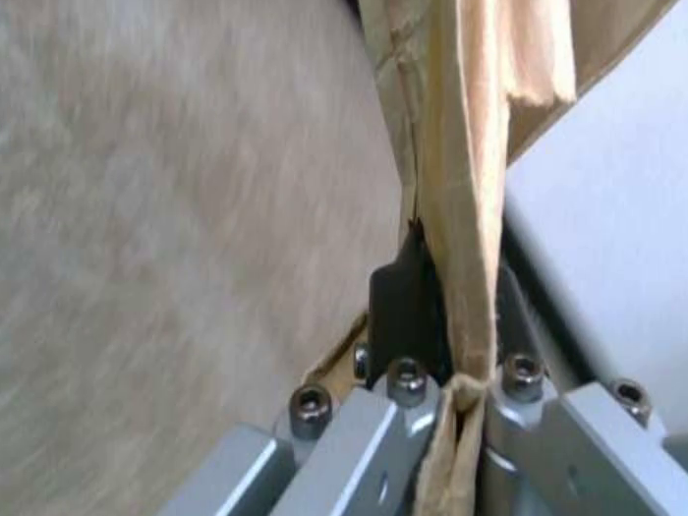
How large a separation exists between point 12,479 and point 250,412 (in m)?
0.13

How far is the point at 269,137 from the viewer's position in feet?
1.50

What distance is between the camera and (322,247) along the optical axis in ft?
1.45

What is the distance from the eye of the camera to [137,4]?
1.385ft

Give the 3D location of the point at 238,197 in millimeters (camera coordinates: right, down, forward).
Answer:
(-85, -38, 405)

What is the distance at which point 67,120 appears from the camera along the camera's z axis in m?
0.34

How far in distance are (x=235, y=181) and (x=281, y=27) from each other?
0.20 metres

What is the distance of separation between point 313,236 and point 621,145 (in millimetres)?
353

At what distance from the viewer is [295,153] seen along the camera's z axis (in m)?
0.47

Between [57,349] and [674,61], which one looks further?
[674,61]

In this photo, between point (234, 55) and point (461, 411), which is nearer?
point (461, 411)

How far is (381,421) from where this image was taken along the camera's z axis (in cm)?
7.9

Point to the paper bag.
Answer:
[466,149]

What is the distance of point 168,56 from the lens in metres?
0.42

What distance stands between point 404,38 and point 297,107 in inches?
15.65

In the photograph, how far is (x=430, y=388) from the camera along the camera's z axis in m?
0.10

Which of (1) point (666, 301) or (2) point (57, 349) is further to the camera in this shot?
(1) point (666, 301)

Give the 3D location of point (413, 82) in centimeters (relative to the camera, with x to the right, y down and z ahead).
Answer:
(1.7, -3.2, 11.6)
